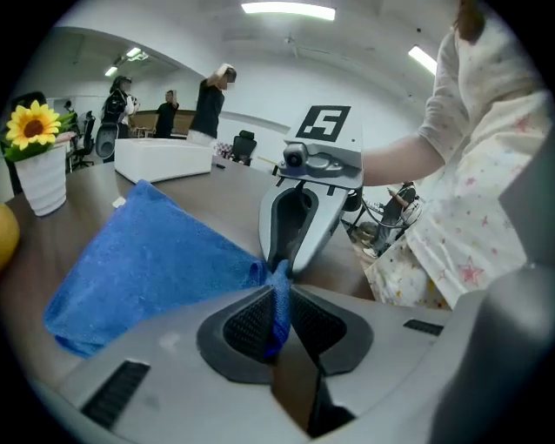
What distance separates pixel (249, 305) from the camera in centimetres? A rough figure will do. 7 centimeters
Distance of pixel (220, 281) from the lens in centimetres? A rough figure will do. 12 centimeters
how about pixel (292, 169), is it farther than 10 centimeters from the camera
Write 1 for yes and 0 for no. 1
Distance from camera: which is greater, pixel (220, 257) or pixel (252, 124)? pixel (252, 124)
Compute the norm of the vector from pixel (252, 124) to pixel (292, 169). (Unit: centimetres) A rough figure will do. 310 centimeters
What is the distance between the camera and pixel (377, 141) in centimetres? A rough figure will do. 205 centimeters
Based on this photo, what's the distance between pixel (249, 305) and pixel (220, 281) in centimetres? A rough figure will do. 6 centimeters
